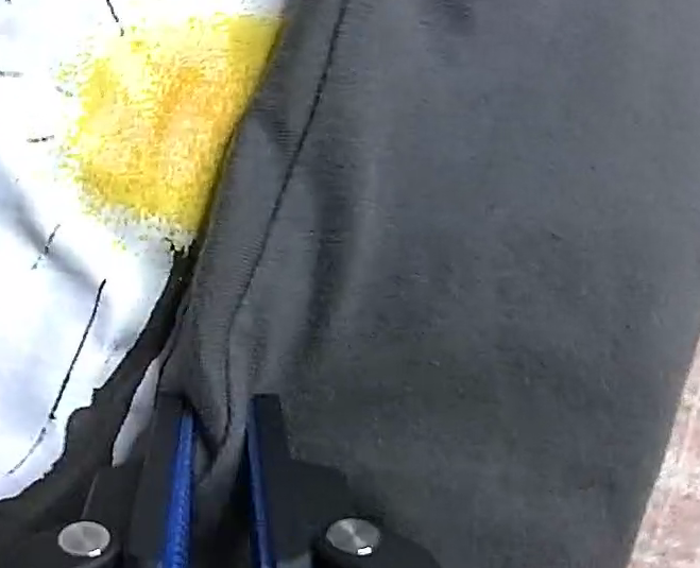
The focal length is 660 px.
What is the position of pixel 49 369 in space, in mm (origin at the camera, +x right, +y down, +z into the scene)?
(-59, 18, 120)

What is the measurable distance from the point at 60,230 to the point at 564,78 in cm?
11.3

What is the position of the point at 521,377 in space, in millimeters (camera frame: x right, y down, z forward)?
(33, 18, 123)

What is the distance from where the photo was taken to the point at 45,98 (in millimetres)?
128

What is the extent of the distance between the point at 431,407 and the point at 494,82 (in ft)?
0.221

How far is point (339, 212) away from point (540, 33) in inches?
2.48

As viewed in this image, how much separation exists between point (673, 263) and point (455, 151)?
0.055 metres

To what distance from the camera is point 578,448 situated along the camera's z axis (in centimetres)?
12.4

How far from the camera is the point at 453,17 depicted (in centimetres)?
13.3

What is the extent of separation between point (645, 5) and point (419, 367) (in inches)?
4.20

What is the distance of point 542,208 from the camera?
5.06 inches

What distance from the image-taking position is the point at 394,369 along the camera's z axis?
4.80 inches

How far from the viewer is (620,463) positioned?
12.5cm

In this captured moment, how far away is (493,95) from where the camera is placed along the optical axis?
0.132 metres

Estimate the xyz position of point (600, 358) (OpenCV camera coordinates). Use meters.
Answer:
(0.051, 0.015, 0.125)

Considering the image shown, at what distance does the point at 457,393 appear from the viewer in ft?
0.400

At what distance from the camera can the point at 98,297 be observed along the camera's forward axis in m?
0.123

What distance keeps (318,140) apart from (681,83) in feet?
0.308
